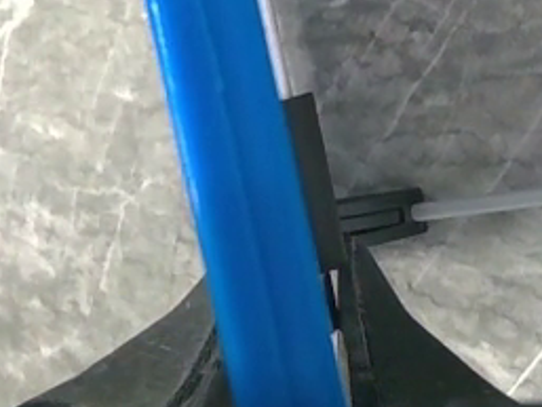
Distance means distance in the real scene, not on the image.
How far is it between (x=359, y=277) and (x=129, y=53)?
0.705ft

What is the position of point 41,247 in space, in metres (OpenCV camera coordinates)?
(-0.106, 0.020, 0.395)

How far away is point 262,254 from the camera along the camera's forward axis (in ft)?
0.21

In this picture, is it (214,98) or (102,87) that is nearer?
(214,98)

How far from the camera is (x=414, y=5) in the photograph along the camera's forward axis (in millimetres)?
220

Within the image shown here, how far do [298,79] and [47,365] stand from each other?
0.752ft

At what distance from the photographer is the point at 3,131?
0.40 m

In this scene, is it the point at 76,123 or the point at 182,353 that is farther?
the point at 76,123

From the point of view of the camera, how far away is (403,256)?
0.24m

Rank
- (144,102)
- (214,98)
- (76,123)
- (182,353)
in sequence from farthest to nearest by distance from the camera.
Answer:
(76,123) > (144,102) > (182,353) > (214,98)

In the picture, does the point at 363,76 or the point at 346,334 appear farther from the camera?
the point at 363,76

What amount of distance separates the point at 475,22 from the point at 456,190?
0.05 metres

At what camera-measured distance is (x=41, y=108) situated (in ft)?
1.21

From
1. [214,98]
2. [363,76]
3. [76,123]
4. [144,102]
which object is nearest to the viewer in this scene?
[214,98]

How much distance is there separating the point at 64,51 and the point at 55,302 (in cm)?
12.0

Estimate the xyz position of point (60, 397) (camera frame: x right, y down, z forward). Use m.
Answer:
(-0.020, 0.019, 0.082)

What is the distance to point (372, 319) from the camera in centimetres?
10.4

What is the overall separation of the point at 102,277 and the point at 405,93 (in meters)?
0.18

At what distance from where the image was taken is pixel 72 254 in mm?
375

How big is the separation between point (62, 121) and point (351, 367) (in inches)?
11.44

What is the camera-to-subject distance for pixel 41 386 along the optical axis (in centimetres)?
42.4

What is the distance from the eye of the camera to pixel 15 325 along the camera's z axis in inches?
16.93

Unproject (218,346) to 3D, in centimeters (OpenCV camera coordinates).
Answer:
(-0.6, 1.6, 9.7)
